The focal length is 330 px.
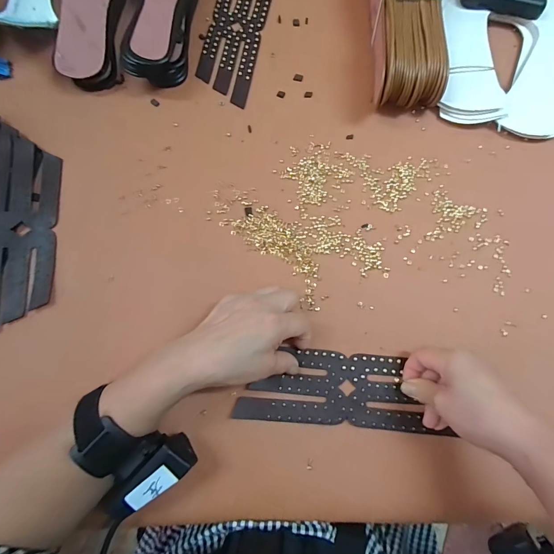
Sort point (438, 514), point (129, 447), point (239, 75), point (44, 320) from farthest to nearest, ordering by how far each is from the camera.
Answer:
point (239, 75)
point (44, 320)
point (438, 514)
point (129, 447)

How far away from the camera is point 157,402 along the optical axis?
0.889 ft

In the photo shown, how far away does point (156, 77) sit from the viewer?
37.2 centimetres

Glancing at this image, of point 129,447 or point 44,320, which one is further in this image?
point 44,320

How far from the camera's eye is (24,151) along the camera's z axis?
1.194ft

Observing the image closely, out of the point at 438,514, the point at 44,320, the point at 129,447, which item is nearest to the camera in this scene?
the point at 129,447

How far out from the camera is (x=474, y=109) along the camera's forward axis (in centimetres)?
37.8

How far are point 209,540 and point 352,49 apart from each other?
573mm

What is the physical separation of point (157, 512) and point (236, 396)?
11.8 centimetres

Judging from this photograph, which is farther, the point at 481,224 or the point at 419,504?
the point at 481,224

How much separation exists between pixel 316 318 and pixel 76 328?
10.32 inches

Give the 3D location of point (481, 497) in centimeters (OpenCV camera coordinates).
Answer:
(18.5, 19.8, 30.6)

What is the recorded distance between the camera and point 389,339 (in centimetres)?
34.9

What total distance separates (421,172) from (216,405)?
342 millimetres

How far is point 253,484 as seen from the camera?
1.069 feet

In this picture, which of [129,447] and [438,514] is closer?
[129,447]

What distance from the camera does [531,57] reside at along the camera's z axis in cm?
39.7

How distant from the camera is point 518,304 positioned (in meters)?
0.357

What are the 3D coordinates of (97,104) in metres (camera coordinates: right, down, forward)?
(-0.206, -0.200, 0.384)

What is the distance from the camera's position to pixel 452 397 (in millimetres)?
277

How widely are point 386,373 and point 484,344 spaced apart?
0.112 metres

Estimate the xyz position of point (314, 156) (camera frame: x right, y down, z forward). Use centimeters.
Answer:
(4.5, -14.4, 38.8)

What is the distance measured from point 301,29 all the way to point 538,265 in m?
0.408
